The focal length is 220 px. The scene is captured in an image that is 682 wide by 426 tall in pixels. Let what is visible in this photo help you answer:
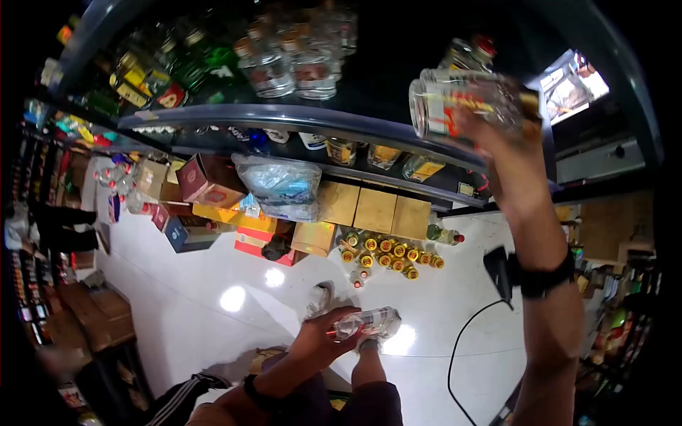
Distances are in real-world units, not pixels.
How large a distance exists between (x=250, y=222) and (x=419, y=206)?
2.041ft

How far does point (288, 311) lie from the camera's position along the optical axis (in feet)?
3.351

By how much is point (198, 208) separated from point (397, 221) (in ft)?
2.624

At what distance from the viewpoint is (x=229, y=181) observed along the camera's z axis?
74.7 centimetres

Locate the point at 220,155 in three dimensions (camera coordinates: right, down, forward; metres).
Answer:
(-0.392, -0.200, 0.639)

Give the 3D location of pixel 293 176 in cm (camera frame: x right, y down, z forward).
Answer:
(-11.7, -10.3, 56.5)

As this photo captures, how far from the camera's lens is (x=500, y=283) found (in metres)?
0.200

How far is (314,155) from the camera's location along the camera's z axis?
2.047 ft

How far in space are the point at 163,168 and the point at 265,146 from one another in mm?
642

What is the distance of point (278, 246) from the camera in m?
0.854

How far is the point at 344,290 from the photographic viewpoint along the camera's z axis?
3.340 feet

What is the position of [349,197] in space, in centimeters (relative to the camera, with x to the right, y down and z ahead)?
(4.0, -6.1, 74.9)

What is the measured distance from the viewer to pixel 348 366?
35.39 inches

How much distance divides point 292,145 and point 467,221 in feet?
3.023

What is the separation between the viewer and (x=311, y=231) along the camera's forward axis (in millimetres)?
739

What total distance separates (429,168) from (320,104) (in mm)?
286

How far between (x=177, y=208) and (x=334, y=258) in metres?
0.816

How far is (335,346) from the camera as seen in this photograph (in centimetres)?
30.7
